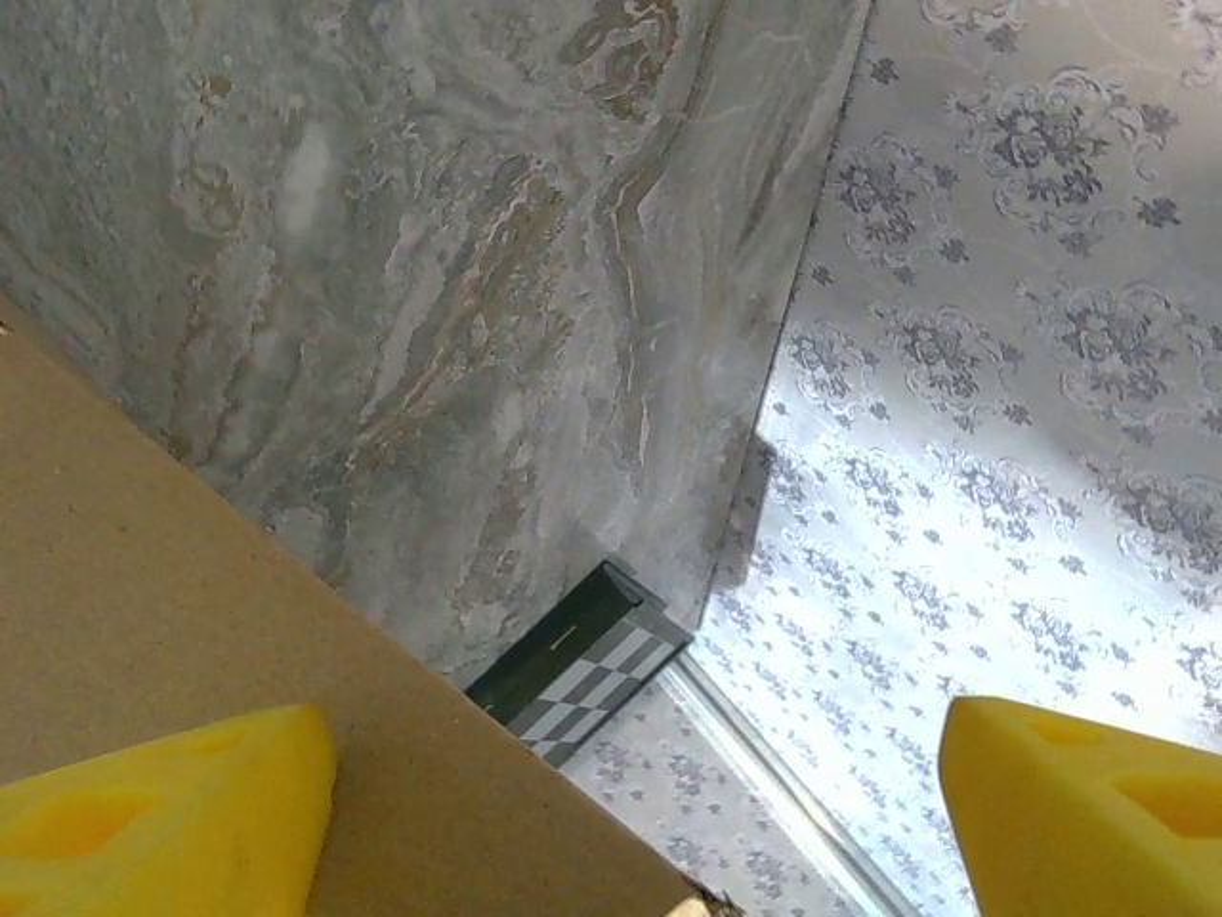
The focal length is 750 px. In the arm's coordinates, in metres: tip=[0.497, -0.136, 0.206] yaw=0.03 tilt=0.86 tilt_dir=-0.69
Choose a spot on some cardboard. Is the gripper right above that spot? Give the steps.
Cardboard: pixel (155, 619)
Going straight down, the gripper lands at: (114, 121)
Offset right in the image ≈ -0.039 m (measured in the arm's xy plane; from this camera angle, the point appears right of the landing spot)
Offset up in the image ≈ 0.002 m
Image right, in the arm's axes = (cos(yaw), sin(yaw)) = (cos(0.03), sin(0.03)) = (1.000, 0.030)
Image up, in the arm's axes = (-sin(yaw), cos(yaw)) = (-0.030, 1.000)
Move = offset right × image right + offset up × image up = -0.039 × (1.000, 0.030) + 0.002 × (-0.030, 1.000) = (-0.039, 0.001) m
Target = tip + move = (0.497, -0.136) + (-0.039, 0.001) = (0.458, -0.135) m
Length of the move = √((-0.039)² + 0.001²) = 0.039 m
Lined up (within 0.02 m)? 0.039 ≥ 0.02, so no
